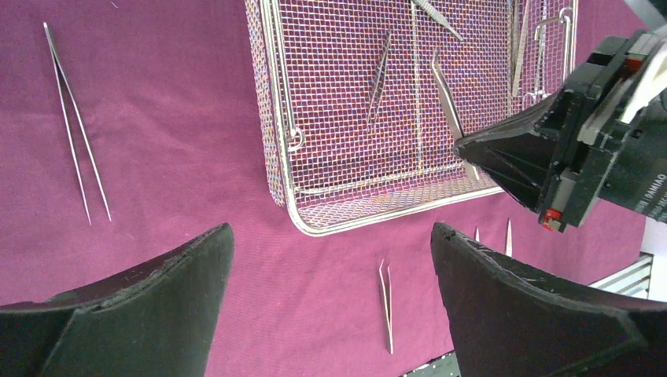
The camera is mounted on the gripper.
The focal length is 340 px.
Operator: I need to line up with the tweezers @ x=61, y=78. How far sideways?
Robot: I'd say 18 cm left.
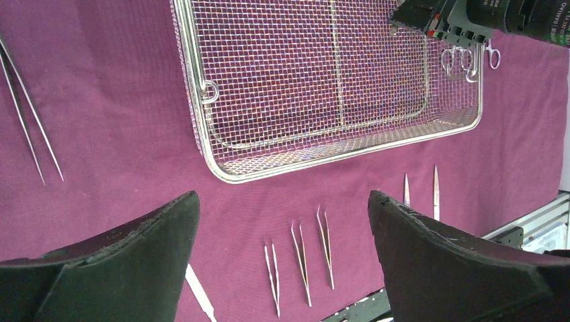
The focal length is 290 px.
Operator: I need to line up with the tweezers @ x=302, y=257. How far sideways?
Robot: I'd say 2 cm right.
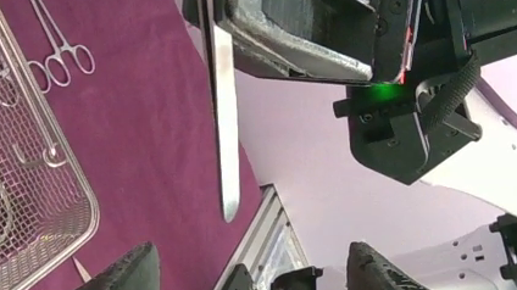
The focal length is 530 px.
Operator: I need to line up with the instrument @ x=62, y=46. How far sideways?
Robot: I'd say 19 cm left.
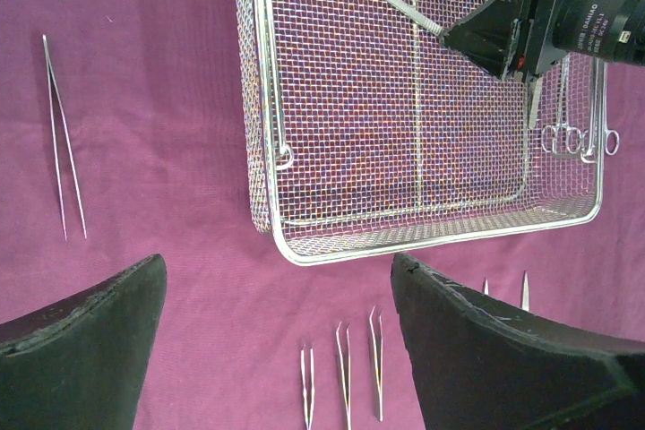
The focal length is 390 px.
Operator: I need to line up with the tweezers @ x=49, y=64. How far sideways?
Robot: I'd say 15 cm left.
